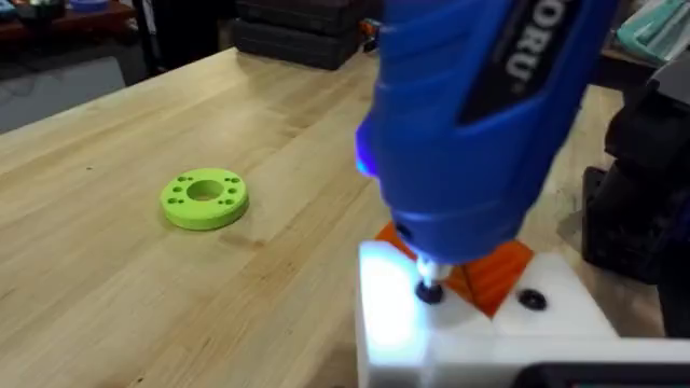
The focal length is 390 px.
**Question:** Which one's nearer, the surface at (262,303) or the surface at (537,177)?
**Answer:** The surface at (537,177)

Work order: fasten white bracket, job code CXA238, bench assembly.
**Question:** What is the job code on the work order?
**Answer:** The job code is CXA238.

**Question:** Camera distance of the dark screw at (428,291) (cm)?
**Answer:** Roughly 10.4 centimeters

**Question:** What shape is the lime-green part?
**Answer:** A round ring with small holes.

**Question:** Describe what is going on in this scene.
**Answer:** A blue tool is held upright over a white part with dark fasteners and an orange piece beside it. A lime-green part lies on the light wooden tabletop, and some dark items are in the background.

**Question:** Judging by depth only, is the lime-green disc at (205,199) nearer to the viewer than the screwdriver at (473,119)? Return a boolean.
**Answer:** False

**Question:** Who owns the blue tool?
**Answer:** Can't tell from the photo.

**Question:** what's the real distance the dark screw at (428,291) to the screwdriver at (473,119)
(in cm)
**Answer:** Roughly 4.7 centimeters

